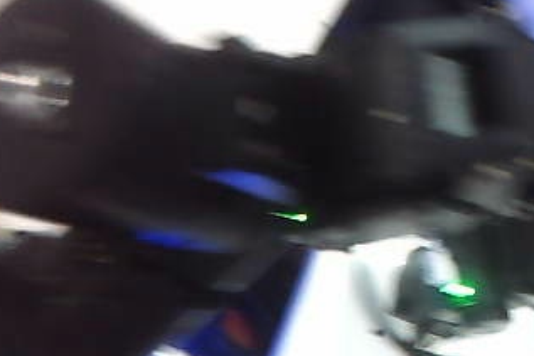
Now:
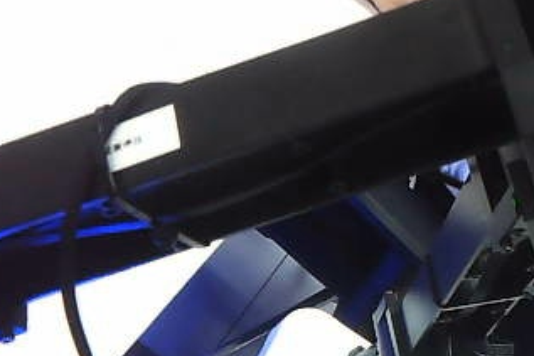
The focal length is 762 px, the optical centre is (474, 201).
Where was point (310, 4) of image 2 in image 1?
out of view
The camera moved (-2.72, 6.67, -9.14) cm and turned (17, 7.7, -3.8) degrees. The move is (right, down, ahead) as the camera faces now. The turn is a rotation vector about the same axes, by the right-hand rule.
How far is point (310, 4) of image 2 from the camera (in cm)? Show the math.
Match in image 1: out of view, so can't triangulate
Depth by eye ≈ 78.1 cm
